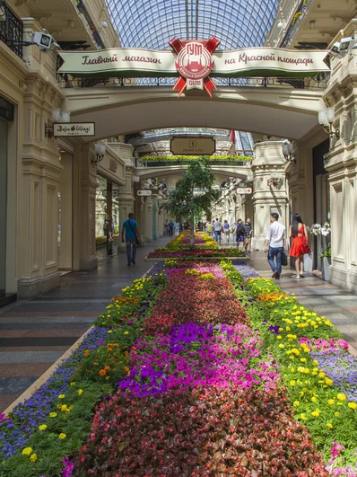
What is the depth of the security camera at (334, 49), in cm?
885.2
